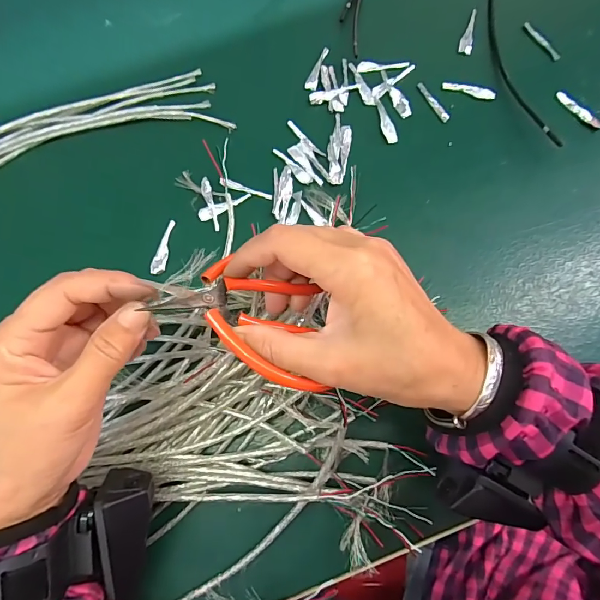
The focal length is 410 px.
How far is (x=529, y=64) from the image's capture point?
368mm

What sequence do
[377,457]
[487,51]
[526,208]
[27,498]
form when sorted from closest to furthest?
1. [27,498]
2. [377,457]
3. [526,208]
4. [487,51]

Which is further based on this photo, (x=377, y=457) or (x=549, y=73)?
(x=549, y=73)

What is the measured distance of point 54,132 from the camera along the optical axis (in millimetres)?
354

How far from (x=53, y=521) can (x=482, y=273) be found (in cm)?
32.1

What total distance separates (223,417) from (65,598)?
0.414 feet

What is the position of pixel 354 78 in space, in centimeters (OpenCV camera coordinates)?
(4.8, -19.7, 36.7)

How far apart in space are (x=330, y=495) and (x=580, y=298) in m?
0.234

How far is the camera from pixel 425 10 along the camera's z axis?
38.2 centimetres

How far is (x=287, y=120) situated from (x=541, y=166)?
0.712 feet

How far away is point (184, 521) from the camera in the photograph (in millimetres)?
282

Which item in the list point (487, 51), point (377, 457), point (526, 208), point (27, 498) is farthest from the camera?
point (487, 51)

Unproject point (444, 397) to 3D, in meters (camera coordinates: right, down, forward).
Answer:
(0.070, 0.047, 0.199)

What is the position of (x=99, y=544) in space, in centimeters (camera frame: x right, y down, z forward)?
(-11.1, 13.5, 22.8)

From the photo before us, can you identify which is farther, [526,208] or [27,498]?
[526,208]

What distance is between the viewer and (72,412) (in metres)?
0.191

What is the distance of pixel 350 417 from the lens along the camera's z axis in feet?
0.961

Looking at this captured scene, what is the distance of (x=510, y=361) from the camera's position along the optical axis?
208mm

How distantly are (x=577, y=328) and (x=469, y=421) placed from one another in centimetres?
15.9

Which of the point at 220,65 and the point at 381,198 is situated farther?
the point at 220,65

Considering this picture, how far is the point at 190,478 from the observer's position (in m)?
0.274

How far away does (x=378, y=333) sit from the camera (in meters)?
0.190

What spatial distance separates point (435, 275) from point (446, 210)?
0.058m
